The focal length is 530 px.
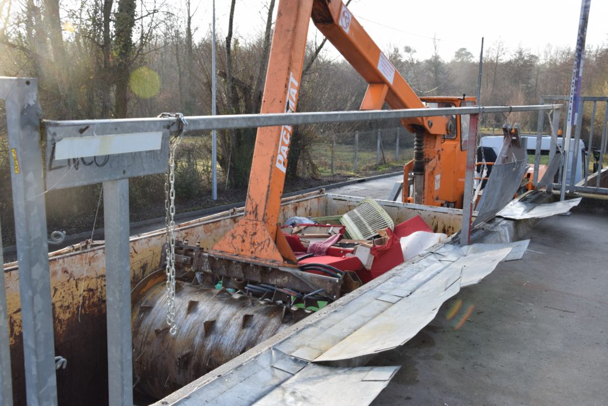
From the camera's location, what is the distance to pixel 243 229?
4539mm

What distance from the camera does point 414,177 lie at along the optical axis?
7.70 metres

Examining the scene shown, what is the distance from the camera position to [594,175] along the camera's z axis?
1094cm

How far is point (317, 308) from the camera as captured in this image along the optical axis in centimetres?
404

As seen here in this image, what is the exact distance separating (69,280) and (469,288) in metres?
3.10

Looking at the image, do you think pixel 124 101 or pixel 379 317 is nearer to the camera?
pixel 379 317

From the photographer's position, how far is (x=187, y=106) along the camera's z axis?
24422mm

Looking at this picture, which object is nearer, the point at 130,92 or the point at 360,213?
the point at 360,213

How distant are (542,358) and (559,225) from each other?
402 centimetres

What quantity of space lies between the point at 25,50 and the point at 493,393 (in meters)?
11.1

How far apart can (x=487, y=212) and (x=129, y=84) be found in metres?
10.2

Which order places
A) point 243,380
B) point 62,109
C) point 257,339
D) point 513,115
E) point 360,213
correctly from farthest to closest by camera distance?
point 513,115, point 62,109, point 360,213, point 257,339, point 243,380

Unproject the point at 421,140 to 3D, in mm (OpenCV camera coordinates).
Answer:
(1656, -876, 7504)

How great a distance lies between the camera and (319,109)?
1905cm

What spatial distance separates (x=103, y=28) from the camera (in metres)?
12.1

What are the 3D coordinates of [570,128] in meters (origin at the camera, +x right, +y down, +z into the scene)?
(3.78, -1.06, 7.56)

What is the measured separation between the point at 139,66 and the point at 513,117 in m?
22.6

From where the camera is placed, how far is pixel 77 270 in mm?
4094

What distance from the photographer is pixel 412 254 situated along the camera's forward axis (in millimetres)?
5457

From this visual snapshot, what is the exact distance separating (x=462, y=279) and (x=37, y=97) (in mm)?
2592

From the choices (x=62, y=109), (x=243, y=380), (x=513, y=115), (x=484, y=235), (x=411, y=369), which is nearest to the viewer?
(x=243, y=380)

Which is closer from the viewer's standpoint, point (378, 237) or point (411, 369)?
point (411, 369)

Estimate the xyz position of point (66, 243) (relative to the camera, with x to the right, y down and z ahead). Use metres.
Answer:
(-4.79, 0.81, 10.76)
